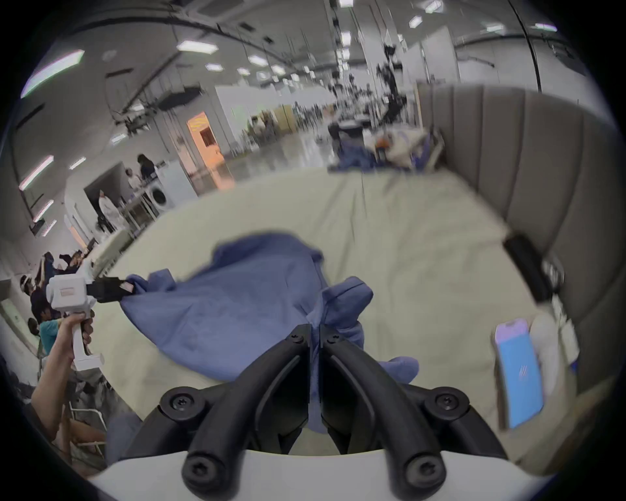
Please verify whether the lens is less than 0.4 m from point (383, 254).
yes

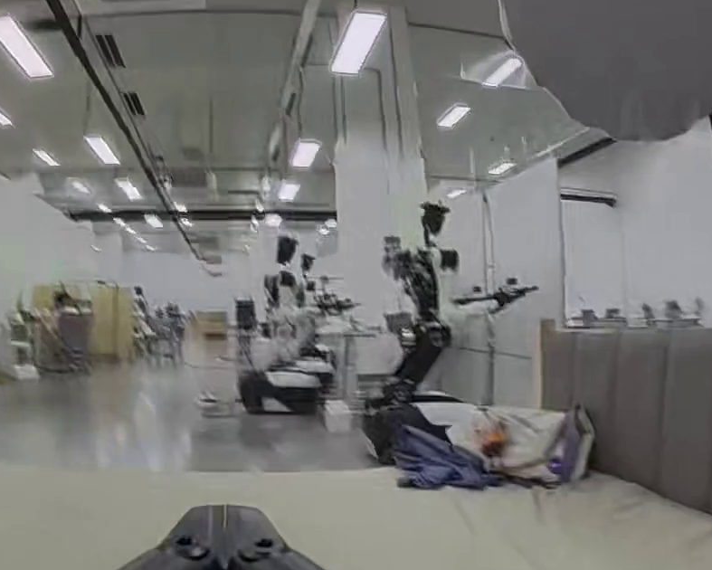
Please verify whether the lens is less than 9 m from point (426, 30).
yes

